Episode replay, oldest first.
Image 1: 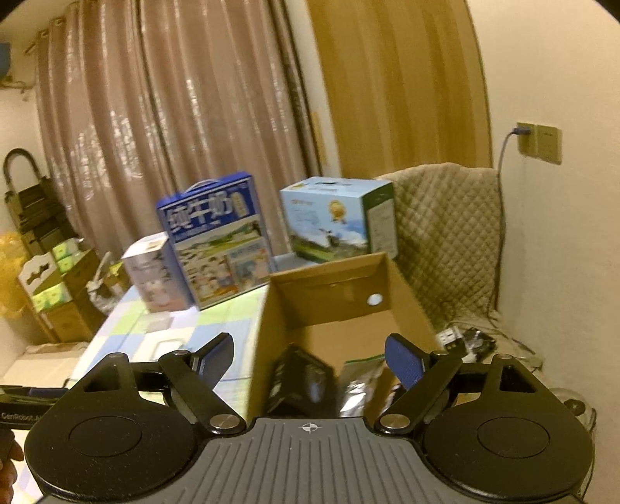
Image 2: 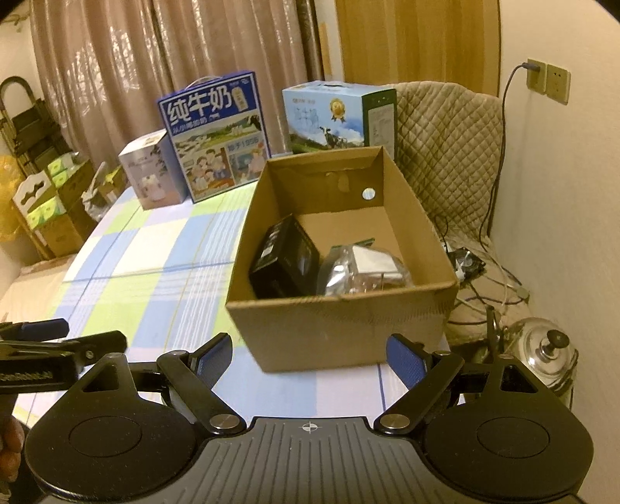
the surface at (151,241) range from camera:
58.1 cm.
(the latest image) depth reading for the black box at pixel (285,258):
32.8 cm.
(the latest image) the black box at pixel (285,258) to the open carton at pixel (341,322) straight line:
10.7 cm.
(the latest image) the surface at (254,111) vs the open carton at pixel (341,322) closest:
The open carton at pixel (341,322).
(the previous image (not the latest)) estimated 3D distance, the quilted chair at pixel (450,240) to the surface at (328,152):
51.0 cm.
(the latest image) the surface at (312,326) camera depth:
26.3 cm.
